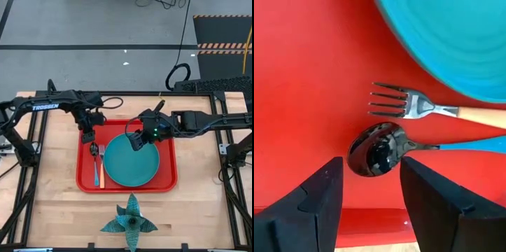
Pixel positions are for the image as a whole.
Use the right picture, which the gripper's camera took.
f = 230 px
Q: Where's the fork seen at (451, 114) relative to the claw, left or right?
A: Right.
Q: How far should you strafe to line up with the spoon seen at (383, 148)?
A: 1.0cm right.
Q: Along the gripper's forward direction, how far do the fingertips have left to the spoon seen at (383, 148)?
A: Approx. 5.0cm.
Q: What is the forward (approach-axis) distance from the jaw tips to the fork seen at (451, 114)?
A: Approx. 9.1cm.
